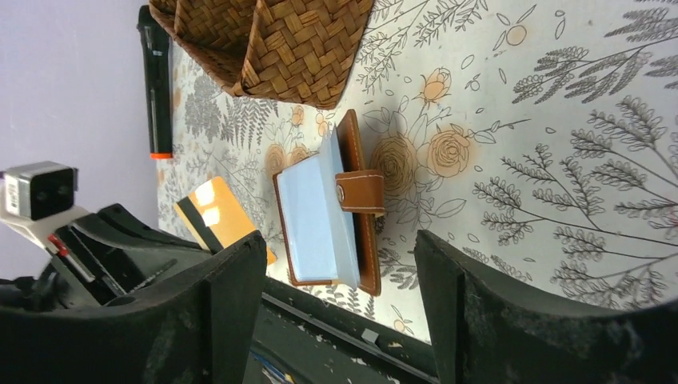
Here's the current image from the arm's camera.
- How much more depth does the spot at pixel (101, 36) have than the spot at pixel (193, 103)?
- 19.1 centimetres.
- Depth difference? the spot at pixel (487, 144) vs. the spot at pixel (237, 330).
- 6.7 centimetres.
- the depth at the spot at pixel (535, 31)?
- 15.5 centimetres.
